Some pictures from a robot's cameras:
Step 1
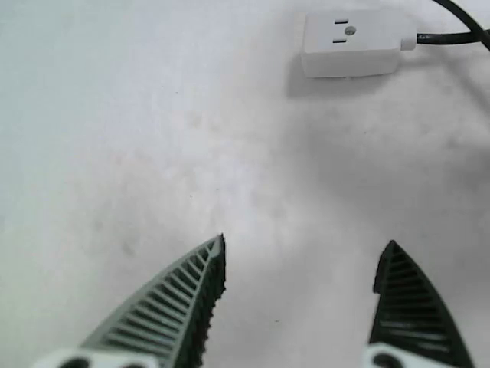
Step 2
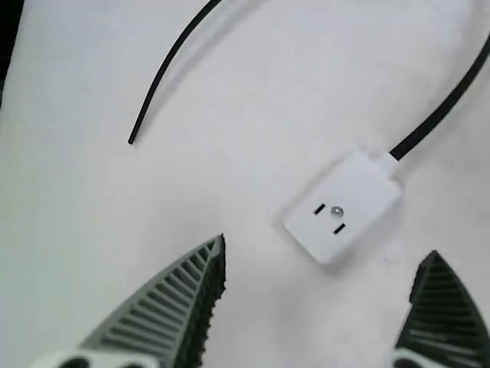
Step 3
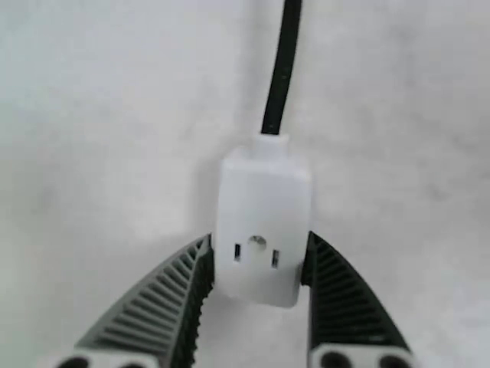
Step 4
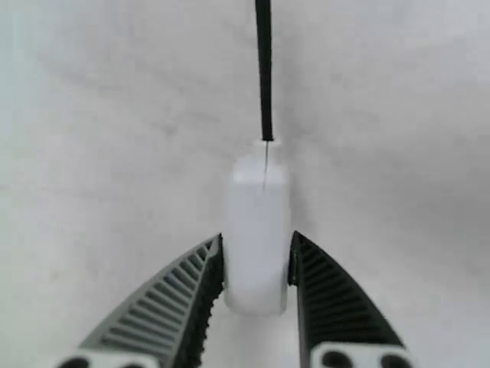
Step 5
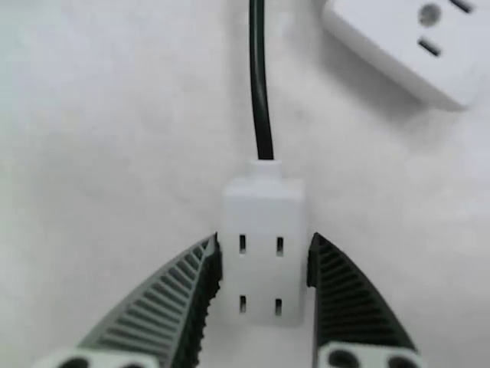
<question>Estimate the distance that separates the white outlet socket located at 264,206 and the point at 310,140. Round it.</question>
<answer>3 cm.</answer>
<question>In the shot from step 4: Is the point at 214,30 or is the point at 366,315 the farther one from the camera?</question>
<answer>The point at 214,30.</answer>
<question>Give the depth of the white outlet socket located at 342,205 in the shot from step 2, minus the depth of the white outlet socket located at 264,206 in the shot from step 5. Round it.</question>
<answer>4 cm.</answer>
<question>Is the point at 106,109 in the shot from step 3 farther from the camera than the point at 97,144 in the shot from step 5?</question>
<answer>No.</answer>
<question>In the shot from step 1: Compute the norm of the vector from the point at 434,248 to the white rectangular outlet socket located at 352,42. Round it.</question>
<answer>11 cm.</answer>
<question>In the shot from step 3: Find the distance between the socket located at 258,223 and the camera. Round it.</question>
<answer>11 cm.</answer>
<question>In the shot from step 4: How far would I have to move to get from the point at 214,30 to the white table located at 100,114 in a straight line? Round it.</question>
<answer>6 cm.</answer>
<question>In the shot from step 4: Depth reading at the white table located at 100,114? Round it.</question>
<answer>15 cm.</answer>
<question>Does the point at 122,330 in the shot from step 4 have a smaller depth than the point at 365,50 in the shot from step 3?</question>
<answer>Yes.</answer>
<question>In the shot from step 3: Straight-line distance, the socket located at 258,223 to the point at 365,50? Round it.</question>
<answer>6 cm.</answer>
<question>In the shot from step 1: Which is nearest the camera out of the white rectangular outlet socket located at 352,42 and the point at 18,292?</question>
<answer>The white rectangular outlet socket located at 352,42.</answer>
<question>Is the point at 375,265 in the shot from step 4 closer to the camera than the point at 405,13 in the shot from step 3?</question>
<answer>No.</answer>
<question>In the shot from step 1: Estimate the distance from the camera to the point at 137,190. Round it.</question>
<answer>21 cm.</answer>
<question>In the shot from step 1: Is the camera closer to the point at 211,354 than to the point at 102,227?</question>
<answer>Yes.</answer>
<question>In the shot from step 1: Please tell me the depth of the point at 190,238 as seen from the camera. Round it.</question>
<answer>19 cm.</answer>
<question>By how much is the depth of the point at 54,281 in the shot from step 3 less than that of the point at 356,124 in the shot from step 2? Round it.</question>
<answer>2 cm.</answer>
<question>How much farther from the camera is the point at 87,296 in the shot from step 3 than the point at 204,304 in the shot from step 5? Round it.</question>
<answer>4 cm.</answer>
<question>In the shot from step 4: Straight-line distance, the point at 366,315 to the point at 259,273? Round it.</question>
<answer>4 cm.</answer>
